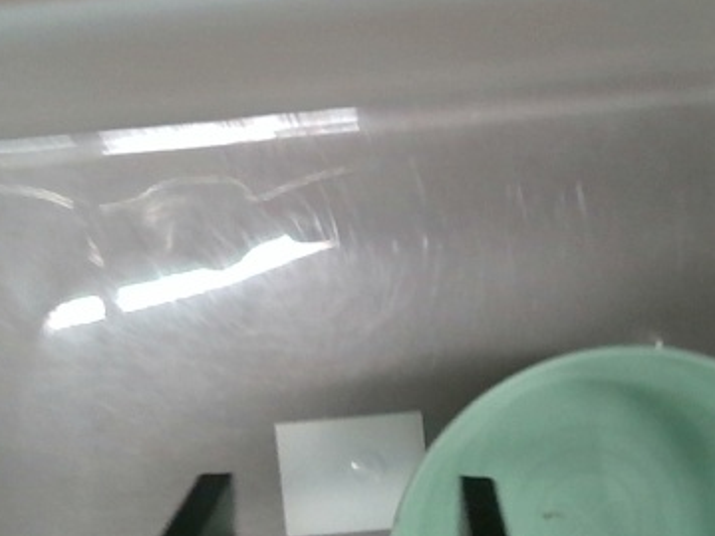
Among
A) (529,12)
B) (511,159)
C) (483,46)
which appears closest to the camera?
(529,12)

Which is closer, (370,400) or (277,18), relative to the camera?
(277,18)

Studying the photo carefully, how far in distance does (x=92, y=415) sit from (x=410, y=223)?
114 millimetres

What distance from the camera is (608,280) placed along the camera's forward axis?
227mm

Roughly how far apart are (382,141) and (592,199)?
65 mm

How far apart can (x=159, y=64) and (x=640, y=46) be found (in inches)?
4.68

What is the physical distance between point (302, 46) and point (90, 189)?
0.327ft

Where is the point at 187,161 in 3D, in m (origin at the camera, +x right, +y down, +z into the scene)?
(-0.051, -0.032, 0.233)

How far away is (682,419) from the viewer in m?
0.217

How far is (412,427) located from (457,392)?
0.058 feet

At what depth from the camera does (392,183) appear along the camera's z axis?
229 mm

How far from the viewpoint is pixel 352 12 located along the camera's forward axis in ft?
0.474

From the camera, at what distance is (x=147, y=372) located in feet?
0.780

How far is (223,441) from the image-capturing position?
0.238 m

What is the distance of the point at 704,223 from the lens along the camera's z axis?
0.224 m

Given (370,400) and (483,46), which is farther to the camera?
(370,400)

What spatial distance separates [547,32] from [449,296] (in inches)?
3.44

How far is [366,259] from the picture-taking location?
0.759 feet

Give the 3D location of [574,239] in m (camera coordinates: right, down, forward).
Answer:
(0.065, -0.009, 0.227)

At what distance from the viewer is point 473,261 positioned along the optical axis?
0.753ft

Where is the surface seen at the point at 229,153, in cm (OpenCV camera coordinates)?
(-3.8, -3.4, 23.2)

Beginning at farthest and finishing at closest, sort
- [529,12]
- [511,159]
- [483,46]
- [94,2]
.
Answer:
1. [511,159]
2. [483,46]
3. [529,12]
4. [94,2]
